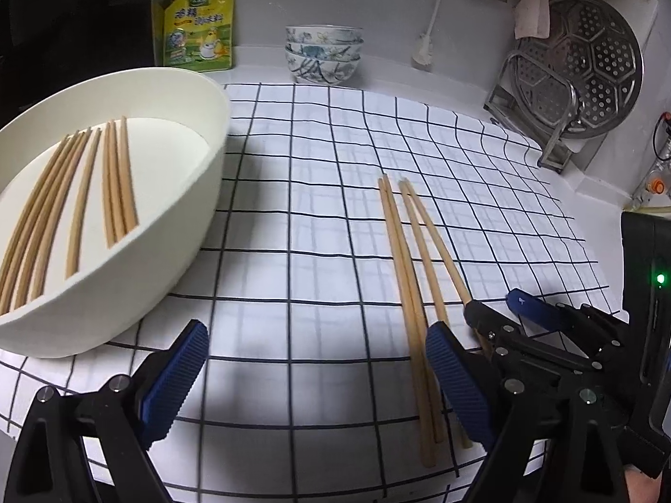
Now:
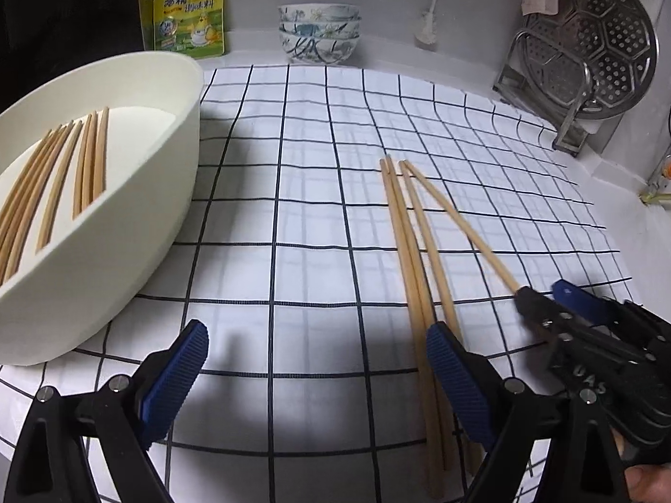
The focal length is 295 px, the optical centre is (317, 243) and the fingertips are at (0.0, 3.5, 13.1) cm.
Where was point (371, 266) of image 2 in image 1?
[371, 271]
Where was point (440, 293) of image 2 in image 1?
[433, 295]
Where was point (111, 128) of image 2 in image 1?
[131, 138]
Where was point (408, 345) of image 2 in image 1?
[402, 338]
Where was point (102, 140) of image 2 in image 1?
[123, 150]
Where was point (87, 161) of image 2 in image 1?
[112, 169]
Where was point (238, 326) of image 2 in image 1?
[261, 320]
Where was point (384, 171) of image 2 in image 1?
[382, 189]
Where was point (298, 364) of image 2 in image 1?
[312, 351]
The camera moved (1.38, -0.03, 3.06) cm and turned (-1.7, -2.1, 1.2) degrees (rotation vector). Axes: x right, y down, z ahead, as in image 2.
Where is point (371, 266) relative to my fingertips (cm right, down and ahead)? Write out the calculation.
In image 1: (371, 271)
Lens distortion: small
Without the rotation = (371, 271) rotated by (1.7, 2.1, -1.2) degrees = (383, 261)
Shift in x = 383 - 371 = 12 px
Pixels from centre = 383 - 317 = 66 px
Depth = (focal length · move right - pixels from centre · move ahead) / shift = (295 · 1.38 - 66 · 3.06) / 12 = (407.1 - 201.96) / 12 = 205.14 / 12 = 17.1 cm
Right of the camera = (x - centre x) · depth / focal length = (371 - 317) · 17.1 / 295 = 3.1 cm
Down from the camera = (y - centre y) · depth / focal length = (266 - 243) · 17.1 / 295 = 1.3 cm
Offset = (right, down, depth) - fingertips = (3.1, 1.3, 17.1) - (0.0, 3.5, 13.1) = (3.1, -2.2, 4.0) cm
Between the fingers? no
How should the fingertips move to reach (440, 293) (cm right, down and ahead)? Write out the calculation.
In image 1: (433, 295)
Lens distortion: small
Without the rotation = (433, 295) rotated by (1.7, 2.1, -1.2) degrees = (446, 284)
Shift in y = 284 - 293 = -9 px, too small to triangulate
Depth ≈ 16.8 cm
Right of the camera ≈ 7.6 cm
Down from the camera ≈ 3.1 cm
Offset = (right, down, depth) - fingertips = (7.6, 3.1, 16.8) - (0.0, 3.5, 13.1) = (7.6, -0.4, 3.7) cm
Between the fingers? no
